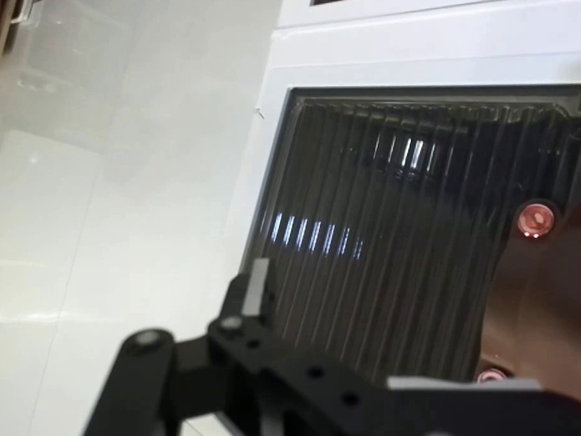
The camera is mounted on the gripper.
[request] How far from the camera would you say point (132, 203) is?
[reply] ~102.7 centimeters
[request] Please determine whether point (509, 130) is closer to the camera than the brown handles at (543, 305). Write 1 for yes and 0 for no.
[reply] 0
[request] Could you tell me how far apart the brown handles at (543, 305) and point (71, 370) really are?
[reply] ~113.0 centimeters
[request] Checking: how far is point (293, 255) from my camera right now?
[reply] ~30.1 centimeters
